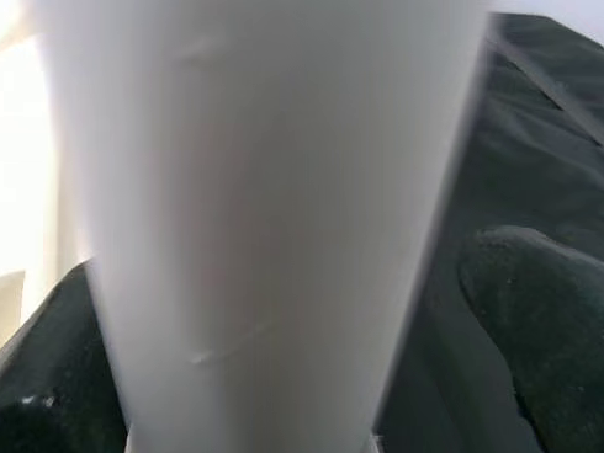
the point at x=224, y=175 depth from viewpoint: 7.3 centimetres
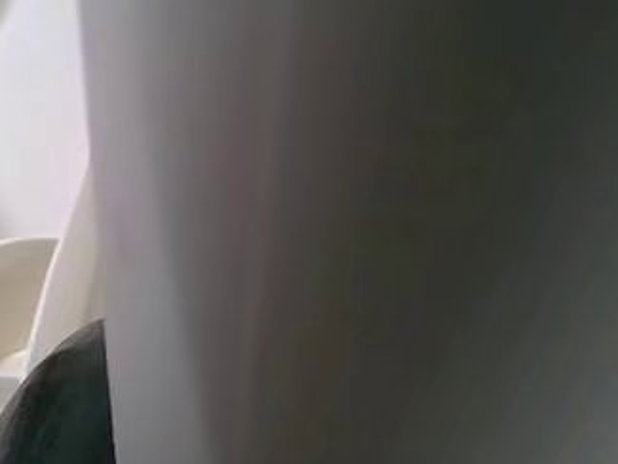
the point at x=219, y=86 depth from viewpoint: 4.7 centimetres
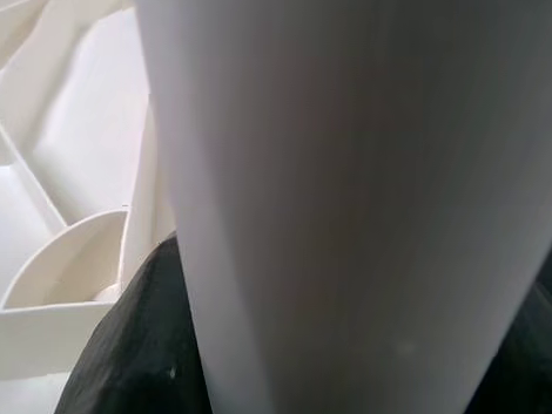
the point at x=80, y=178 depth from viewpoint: 20.3 centimetres
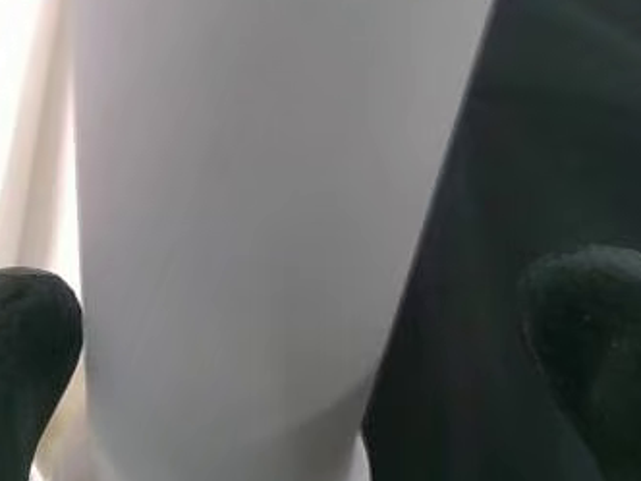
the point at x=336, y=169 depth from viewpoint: 6.8 centimetres
